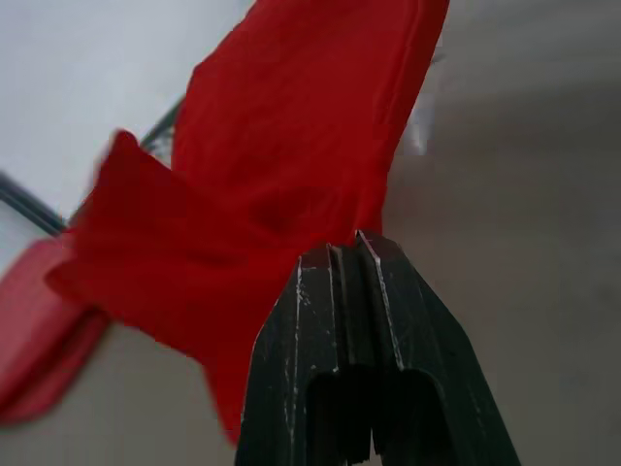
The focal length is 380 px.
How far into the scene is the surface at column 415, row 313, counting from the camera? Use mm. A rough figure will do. about 64 millimeters
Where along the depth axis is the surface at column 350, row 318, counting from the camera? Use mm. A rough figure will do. about 66 millimeters
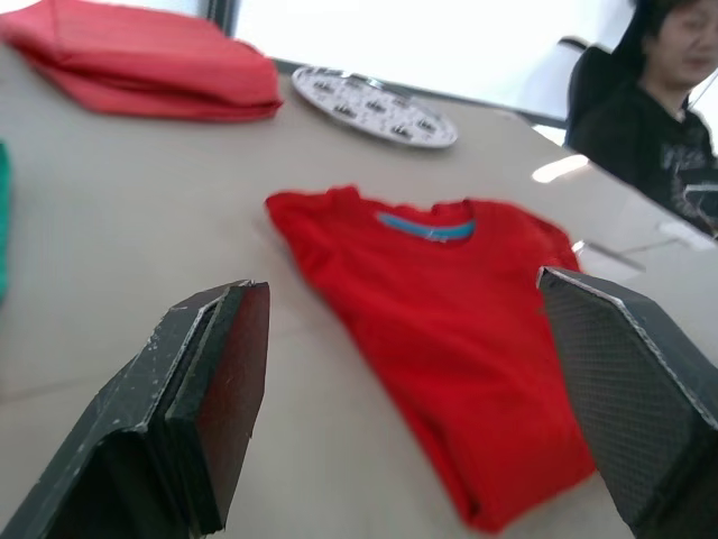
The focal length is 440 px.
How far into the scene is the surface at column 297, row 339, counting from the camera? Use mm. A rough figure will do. about 234 millimeters
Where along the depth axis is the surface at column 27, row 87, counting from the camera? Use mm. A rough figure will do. about 369 millimeters
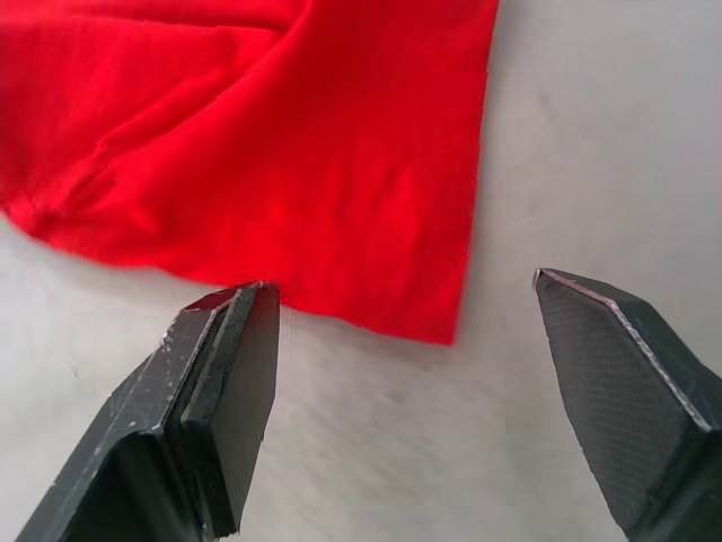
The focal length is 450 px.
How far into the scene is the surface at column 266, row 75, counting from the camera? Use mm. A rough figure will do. about 135 millimeters
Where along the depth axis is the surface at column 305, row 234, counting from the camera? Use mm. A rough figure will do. about 132 millimeters
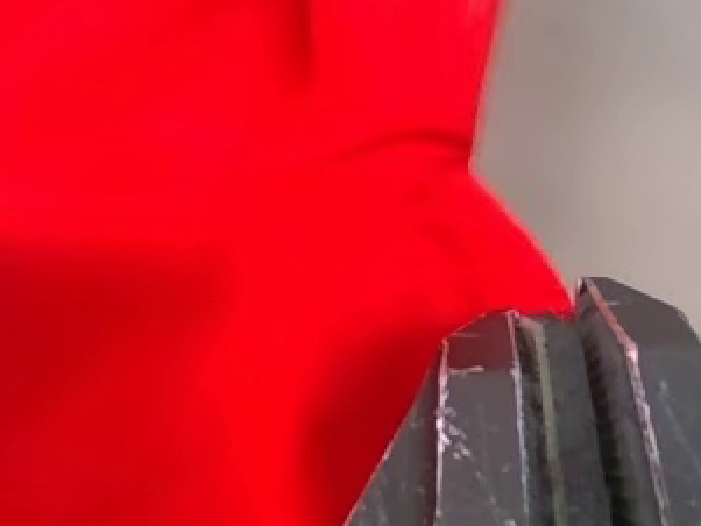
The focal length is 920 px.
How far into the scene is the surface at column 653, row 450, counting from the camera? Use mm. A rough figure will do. about 63 millimeters
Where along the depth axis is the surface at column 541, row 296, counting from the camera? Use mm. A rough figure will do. about 106 millimeters
